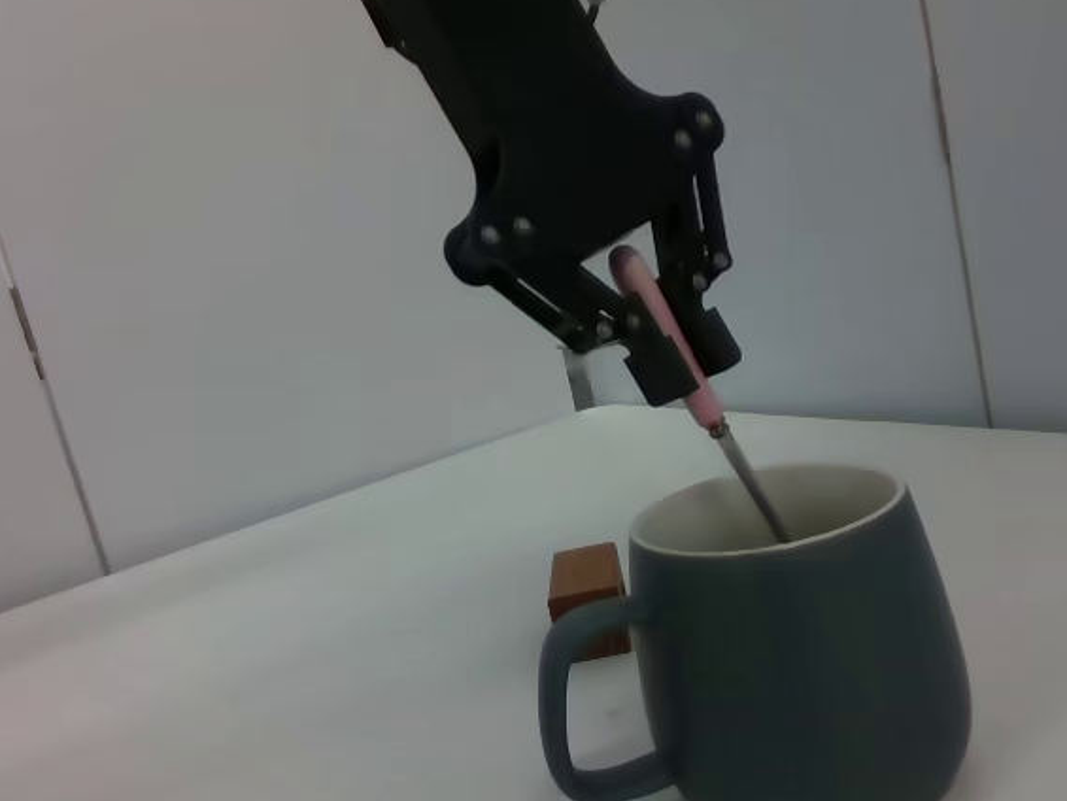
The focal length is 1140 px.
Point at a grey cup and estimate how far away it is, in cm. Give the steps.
Pixel: (803, 662)
Edge pixels: (542, 656), (962, 656)
Size in the image = 962 − 542 = 420 px
True size ≈ 11.7 cm
Distance from the camera = focal length × true size ÷ size in the image = 1140 × 11.7 ÷ 420 = 31.8 cm
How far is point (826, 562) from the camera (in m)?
0.30
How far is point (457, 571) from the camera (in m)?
0.64
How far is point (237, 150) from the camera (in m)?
0.84
